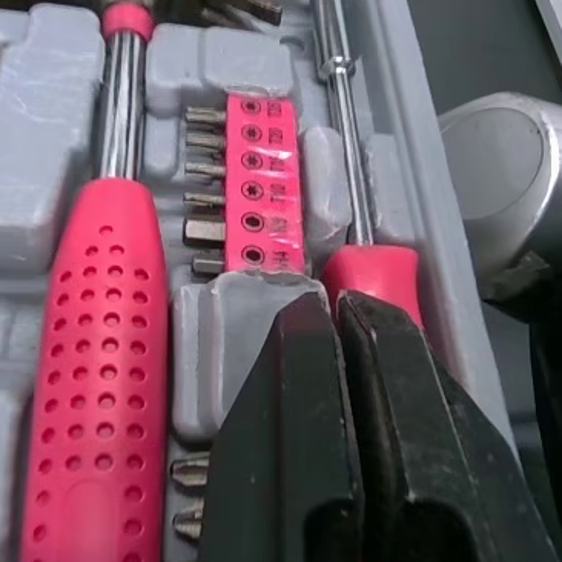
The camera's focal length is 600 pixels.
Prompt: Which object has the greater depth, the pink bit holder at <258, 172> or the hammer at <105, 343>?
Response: The pink bit holder, it's more distant.

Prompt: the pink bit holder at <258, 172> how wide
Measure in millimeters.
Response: Close to 16 mm.

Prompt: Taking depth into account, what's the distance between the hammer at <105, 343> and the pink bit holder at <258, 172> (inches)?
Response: Approximately 1.9 in.

